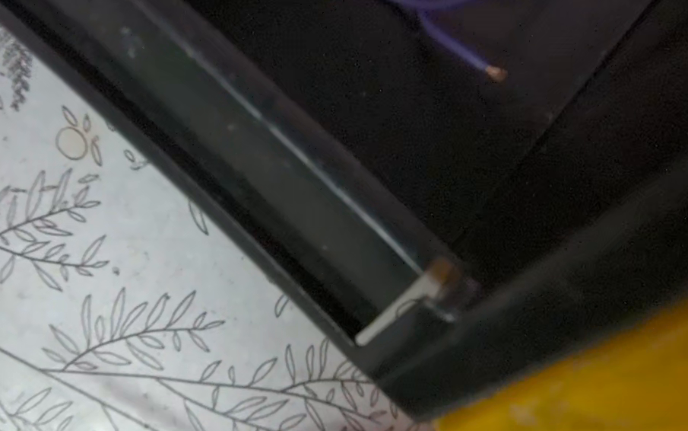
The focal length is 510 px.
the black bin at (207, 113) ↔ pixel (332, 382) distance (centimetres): 6.2
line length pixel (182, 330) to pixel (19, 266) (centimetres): 4.3
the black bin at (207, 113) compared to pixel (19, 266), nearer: black bin at (207, 113)
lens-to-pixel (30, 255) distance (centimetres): 11.5
